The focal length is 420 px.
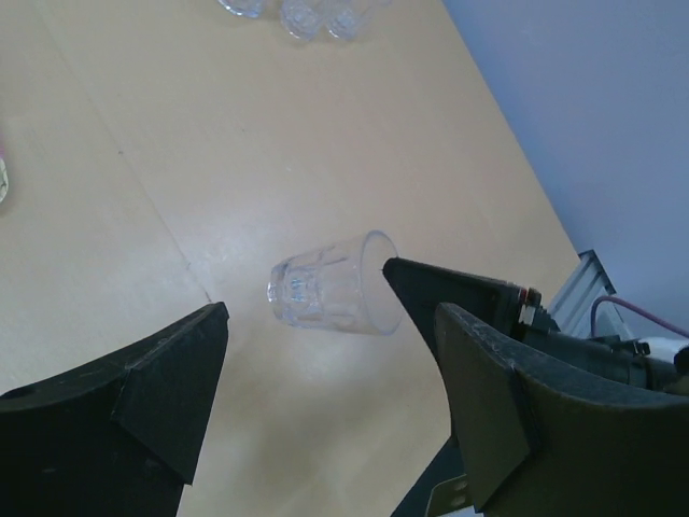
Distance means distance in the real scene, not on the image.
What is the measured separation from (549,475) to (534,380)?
1.7 cm

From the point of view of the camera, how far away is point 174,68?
38.4 cm

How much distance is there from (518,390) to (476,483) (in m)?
0.041

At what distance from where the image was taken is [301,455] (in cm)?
35.7

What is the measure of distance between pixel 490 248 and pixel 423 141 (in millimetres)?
175

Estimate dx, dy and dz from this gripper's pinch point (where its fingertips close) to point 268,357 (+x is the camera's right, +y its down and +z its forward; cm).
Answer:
(-6.2, 6.3, 21.4)

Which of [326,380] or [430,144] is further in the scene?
[430,144]

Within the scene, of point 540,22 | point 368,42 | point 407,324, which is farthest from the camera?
point 540,22

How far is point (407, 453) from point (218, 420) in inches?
7.76

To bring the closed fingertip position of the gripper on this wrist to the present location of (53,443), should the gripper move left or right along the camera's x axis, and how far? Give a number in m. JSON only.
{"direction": "left", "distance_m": 0.038}

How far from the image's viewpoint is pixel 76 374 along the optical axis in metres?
0.085

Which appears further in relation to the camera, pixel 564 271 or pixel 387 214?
pixel 564 271

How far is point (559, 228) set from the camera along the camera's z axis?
2.357 ft

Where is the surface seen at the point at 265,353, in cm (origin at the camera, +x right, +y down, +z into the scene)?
(-7.1, 7.7, 36.3)

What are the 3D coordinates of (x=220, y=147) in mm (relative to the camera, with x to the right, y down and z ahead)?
(-118, -109, 390)

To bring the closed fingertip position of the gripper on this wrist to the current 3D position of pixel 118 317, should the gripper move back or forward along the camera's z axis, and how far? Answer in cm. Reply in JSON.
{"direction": "forward", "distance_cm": 15.7}

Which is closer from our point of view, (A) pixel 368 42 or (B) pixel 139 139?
(B) pixel 139 139

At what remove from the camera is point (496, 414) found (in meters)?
0.090

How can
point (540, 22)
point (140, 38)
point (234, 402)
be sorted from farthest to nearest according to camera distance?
point (540, 22)
point (140, 38)
point (234, 402)

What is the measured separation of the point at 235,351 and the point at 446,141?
419 millimetres

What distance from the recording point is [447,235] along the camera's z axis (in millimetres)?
543

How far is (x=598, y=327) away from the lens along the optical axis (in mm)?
710

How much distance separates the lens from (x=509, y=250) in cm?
61.5

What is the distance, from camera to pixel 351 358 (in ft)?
1.351

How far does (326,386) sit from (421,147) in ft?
1.115

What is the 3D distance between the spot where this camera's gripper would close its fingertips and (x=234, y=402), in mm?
227

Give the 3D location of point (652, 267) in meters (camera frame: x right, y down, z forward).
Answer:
(0.504, 0.005, 0.689)
